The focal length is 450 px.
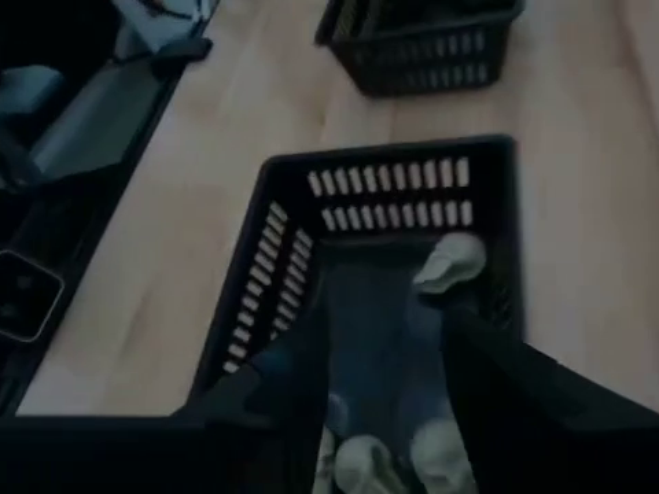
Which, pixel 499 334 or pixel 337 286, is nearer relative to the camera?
pixel 499 334

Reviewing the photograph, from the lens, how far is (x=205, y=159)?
313 millimetres

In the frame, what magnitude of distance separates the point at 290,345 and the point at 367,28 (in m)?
0.284

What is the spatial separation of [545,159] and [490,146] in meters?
0.068

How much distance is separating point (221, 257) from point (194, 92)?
0.575ft

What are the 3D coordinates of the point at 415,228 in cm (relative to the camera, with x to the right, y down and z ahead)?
(4.3, -0.9, 22.0)

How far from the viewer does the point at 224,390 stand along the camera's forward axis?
0.216 feet

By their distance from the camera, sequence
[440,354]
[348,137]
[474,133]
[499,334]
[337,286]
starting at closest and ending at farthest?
[499,334] < [440,354] < [337,286] < [474,133] < [348,137]

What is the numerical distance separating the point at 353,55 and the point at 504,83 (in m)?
0.093

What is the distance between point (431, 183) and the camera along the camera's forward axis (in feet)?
0.653

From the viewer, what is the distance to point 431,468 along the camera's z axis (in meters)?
0.145

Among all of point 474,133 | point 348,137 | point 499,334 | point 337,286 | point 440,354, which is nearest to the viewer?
point 499,334

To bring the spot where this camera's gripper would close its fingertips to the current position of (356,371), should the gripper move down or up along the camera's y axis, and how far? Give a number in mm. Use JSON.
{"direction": "down", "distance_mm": 36}

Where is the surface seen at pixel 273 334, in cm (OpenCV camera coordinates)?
(-2.5, 3.9, 19.9)

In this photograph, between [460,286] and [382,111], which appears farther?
[382,111]

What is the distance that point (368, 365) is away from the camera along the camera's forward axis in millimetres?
198

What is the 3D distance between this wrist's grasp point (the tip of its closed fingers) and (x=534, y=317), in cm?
10.9

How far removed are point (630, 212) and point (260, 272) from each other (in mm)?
170

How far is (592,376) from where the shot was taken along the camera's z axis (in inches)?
6.63

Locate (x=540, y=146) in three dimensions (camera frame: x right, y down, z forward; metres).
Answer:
(0.112, -0.054, 0.233)

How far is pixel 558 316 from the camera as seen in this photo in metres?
0.184

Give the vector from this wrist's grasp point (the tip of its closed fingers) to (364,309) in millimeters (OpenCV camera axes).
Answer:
(3, 11, 105)

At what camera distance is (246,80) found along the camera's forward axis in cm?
35.2

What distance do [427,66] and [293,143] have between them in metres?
0.097

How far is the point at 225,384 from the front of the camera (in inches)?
2.66

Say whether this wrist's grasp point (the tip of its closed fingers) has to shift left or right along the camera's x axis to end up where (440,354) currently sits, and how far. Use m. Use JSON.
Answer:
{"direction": "right", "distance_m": 0.034}

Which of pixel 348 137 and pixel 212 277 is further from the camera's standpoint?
pixel 348 137
